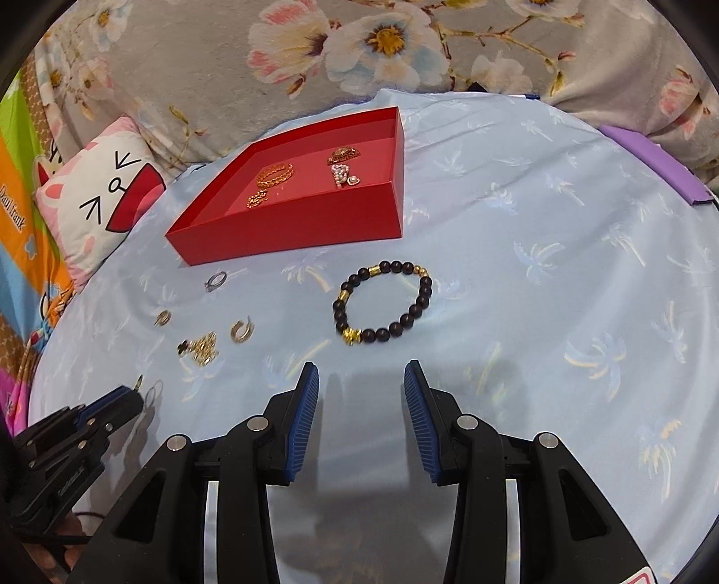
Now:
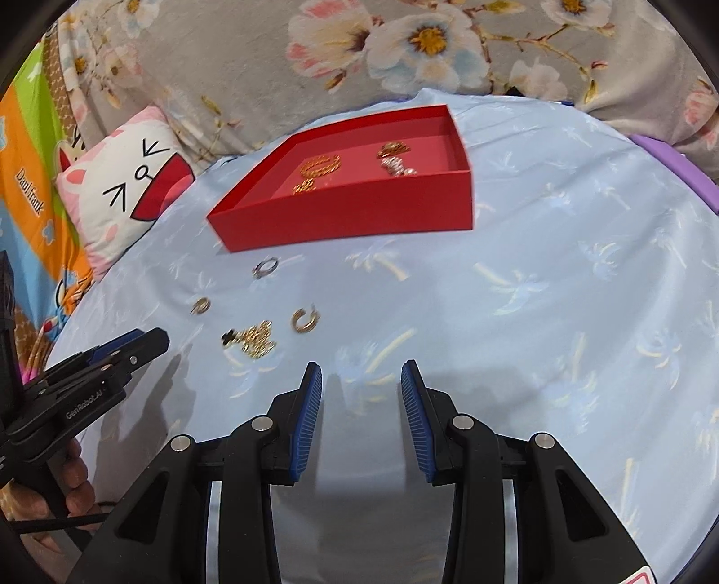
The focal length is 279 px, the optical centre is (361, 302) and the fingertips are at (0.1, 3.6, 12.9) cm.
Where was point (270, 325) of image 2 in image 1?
[215, 335]
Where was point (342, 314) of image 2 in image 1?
[274, 324]
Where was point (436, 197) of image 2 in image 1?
[367, 208]
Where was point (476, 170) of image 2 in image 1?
[420, 174]
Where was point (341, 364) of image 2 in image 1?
[266, 371]
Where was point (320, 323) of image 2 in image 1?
[254, 333]
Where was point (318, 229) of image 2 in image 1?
[260, 244]
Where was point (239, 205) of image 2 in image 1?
[195, 223]
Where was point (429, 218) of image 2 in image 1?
[361, 228]
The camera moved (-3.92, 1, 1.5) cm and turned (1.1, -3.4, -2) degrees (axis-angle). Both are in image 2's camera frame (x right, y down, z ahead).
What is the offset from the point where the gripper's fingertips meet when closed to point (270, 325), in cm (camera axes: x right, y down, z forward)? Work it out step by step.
Same point in image 1: (215, 335)
Lens distortion: too large to triangulate
Depth by eye ≈ 18.4 cm
Right of the camera ≈ -6.2 cm
Down from the camera ≈ 1.6 cm
Offset = (right, down, depth) - fingertips = (-6.2, 1.6, 18.4) - (0.1, 3.6, 12.9) = (-6.3, -2.0, 5.5) cm
Would closing now pinch that exact spot? no
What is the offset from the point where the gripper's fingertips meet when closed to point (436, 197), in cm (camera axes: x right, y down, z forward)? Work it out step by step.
Same point in image 1: (367, 208)
Lens distortion: too large to triangulate
Depth by eye ≈ 18.0 cm
Right of the camera ≈ 5.2 cm
Down from the camera ≈ -7.3 cm
Offset = (right, down, depth) - fingertips = (5.2, -7.3, 18.0) - (0.1, 3.6, 12.9) = (5.1, -10.9, 5.1) cm
Would closing now pinch that exact spot? no
